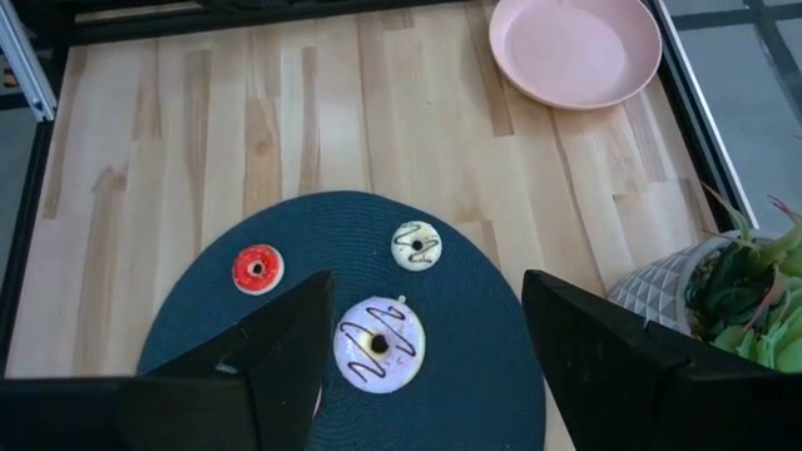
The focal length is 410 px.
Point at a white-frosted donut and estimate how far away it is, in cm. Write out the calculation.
Position in the image: (380, 337)
Endpoints: (379, 297), (379, 392)
Apparent span = 392 - 297 = 95 px
True span ≈ 8.1 cm
Distance from the camera = focal length * true span / apparent span = 410 * 8.1 / 95 = 35.0 cm
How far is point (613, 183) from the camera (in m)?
0.434
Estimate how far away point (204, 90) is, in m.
0.490
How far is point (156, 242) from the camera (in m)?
0.429
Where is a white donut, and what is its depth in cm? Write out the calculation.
Position in the image: (416, 246)
Endpoints: (391, 246), (441, 246)
Apparent span = 441 - 391 = 50 px
True span ≈ 4.9 cm
Distance from the camera = focal length * true span / apparent span = 410 * 4.9 / 50 = 40.2 cm
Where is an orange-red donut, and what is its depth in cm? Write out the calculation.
Position in the image: (257, 269)
Endpoints: (232, 269), (283, 269)
Apparent span = 283 - 232 = 51 px
True span ≈ 5.0 cm
Distance from the camera = focal length * true span / apparent span = 410 * 5.0 / 51 = 40.2 cm
